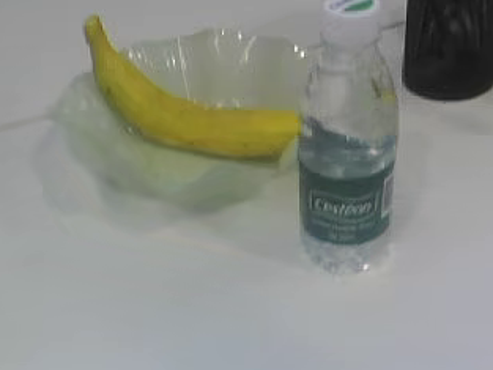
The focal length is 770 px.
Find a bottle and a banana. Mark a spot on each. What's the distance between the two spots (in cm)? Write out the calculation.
Bottle: at (350, 106), depth ≈ 43.1 cm
Banana: at (175, 122), depth ≈ 61.5 cm
Difference across the image ≈ 11.8 cm
Depth difference = 61.5 − 43.1 = 18.4 cm
Straight-line distance = √(difference across the image² + depth difference²) = √(11.8² + 18.4²) = 21.9 cm
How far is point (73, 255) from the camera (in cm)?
54.8
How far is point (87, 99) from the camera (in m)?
0.622
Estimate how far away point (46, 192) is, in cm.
60.8
